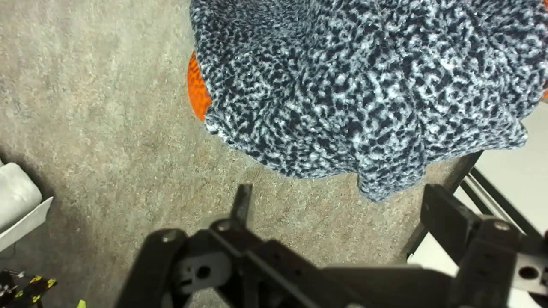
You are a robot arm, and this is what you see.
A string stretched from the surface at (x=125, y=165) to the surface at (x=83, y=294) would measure 1.13 m.
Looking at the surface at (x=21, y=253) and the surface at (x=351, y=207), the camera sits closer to the surface at (x=351, y=207).
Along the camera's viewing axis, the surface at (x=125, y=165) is 1.62 m out.
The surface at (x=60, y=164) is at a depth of 1.67 m.
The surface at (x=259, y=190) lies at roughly 1.56 m from the camera.
